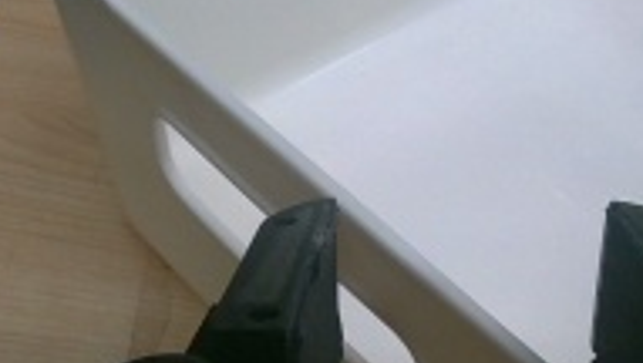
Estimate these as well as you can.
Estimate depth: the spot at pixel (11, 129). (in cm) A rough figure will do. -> ~24 cm
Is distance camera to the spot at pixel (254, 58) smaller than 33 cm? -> yes
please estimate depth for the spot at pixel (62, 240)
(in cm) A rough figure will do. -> ~21 cm
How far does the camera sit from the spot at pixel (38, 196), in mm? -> ~222 mm
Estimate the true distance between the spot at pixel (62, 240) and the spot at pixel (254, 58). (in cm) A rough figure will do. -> ~8 cm
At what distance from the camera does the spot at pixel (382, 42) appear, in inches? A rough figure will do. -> ~11 in
